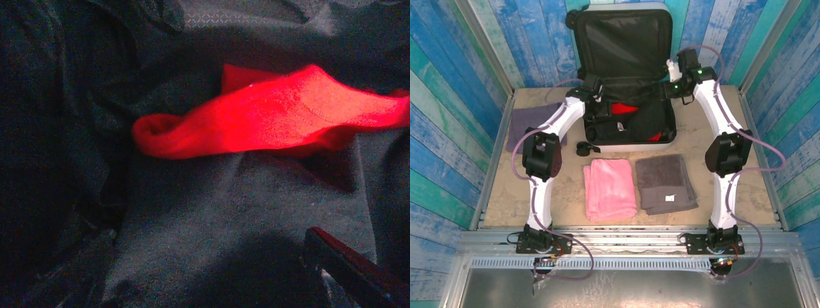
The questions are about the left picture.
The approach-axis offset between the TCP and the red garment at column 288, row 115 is 68 millimeters.
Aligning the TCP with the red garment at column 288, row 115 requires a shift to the right.
